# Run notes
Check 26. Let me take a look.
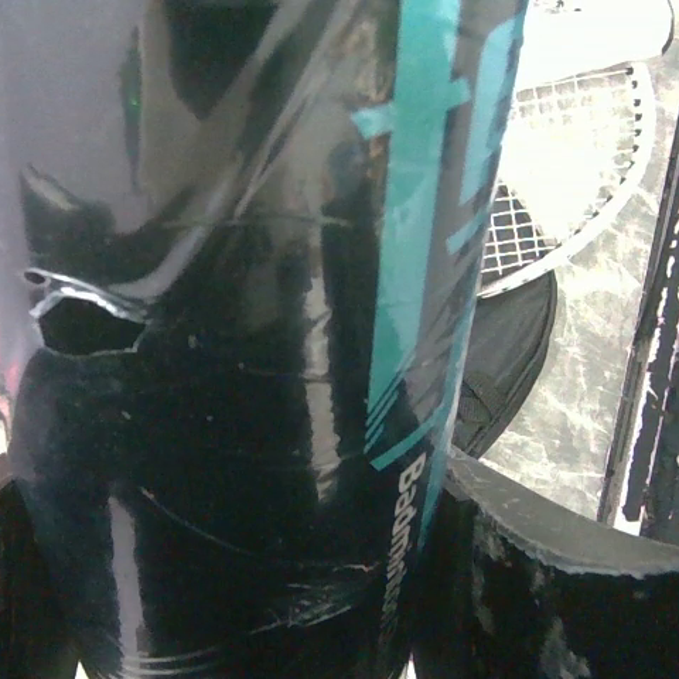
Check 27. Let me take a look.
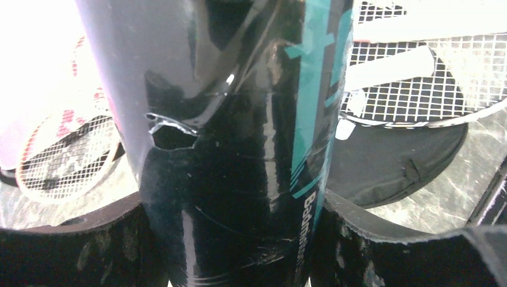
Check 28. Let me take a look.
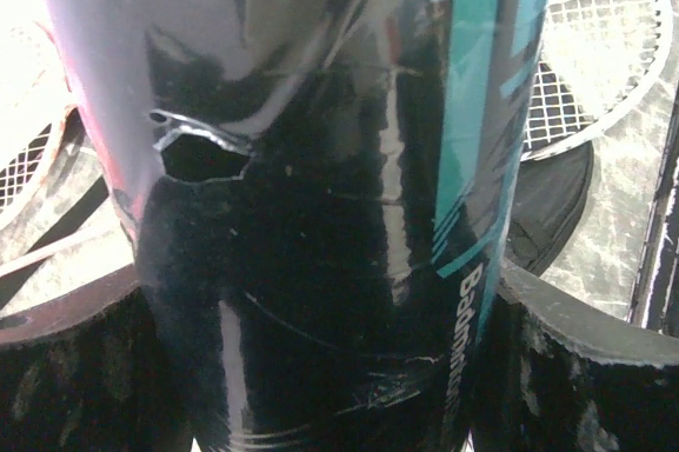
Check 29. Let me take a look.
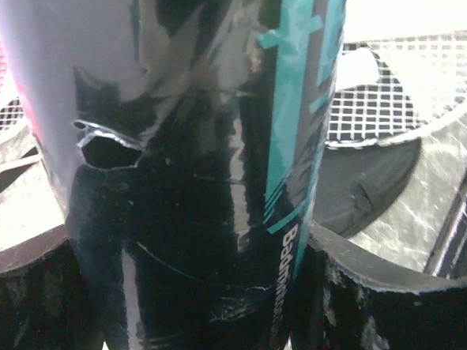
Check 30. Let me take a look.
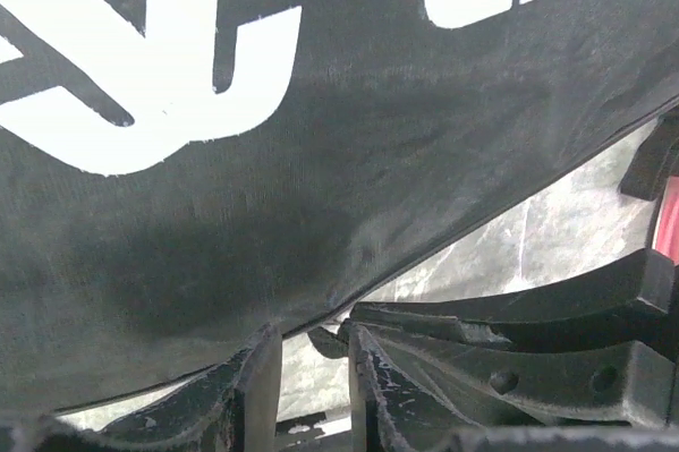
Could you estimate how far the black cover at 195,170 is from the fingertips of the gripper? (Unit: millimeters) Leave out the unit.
61
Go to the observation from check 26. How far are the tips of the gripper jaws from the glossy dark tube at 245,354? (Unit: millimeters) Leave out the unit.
89
